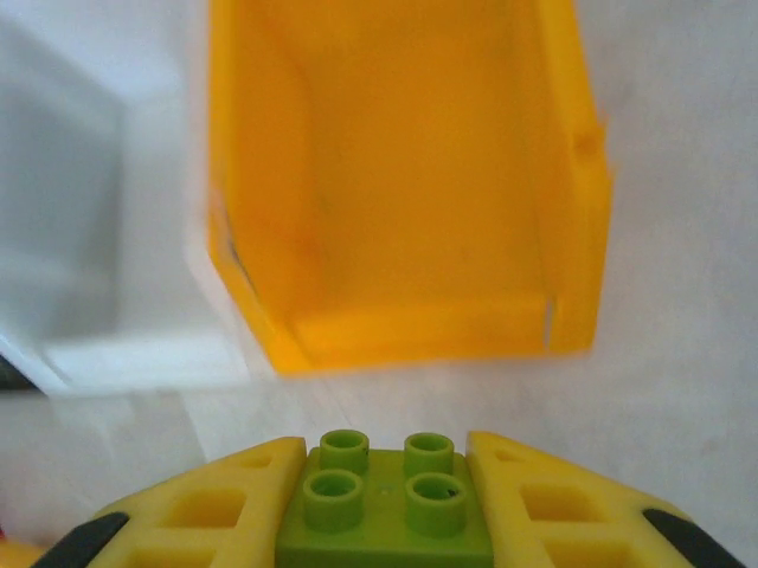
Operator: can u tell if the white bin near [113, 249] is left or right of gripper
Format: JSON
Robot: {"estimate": "left"}
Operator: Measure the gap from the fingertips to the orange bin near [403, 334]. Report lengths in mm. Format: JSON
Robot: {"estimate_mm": 79}
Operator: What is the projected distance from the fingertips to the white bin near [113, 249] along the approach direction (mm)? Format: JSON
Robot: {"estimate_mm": 169}
